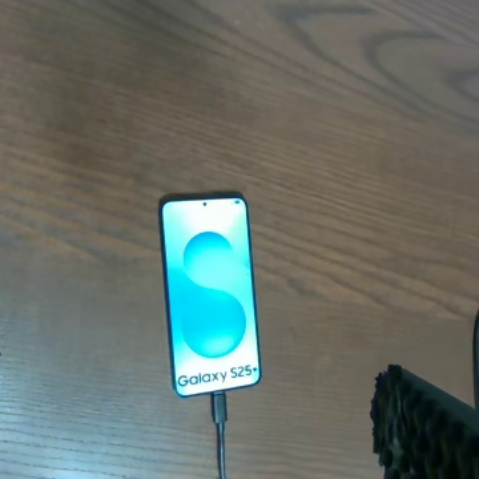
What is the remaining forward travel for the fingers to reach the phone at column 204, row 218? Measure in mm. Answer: 256
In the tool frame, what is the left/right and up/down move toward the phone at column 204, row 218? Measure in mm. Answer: right: 17; down: 68
